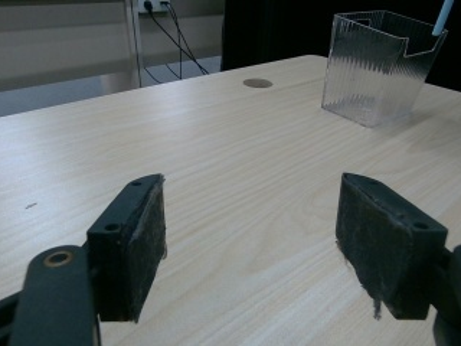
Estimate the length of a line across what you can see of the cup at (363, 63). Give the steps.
True size ≈ 12.4 cm
Edges: (329, 52), (422, 83)
Apparent size = √((422 - 329)² + (83 - 52)²) = 98 px
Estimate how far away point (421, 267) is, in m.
0.069
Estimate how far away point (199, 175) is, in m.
0.286
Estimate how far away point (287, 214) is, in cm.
24.5
